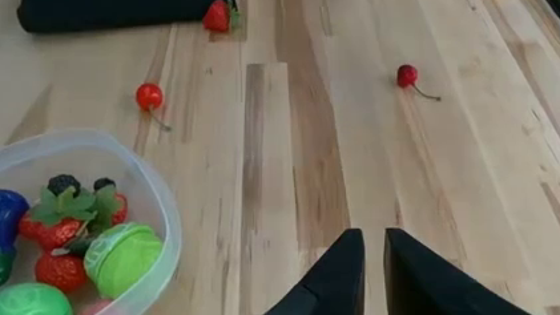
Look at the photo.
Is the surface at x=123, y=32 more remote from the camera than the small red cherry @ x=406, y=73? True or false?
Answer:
True.
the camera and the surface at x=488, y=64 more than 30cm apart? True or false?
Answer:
True.
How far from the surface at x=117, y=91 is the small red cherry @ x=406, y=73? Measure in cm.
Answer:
29.7cm.
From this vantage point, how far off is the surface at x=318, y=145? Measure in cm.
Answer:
40.4cm.
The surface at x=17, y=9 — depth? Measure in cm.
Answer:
52.5cm.
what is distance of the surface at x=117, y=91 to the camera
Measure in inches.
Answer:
18.3in.
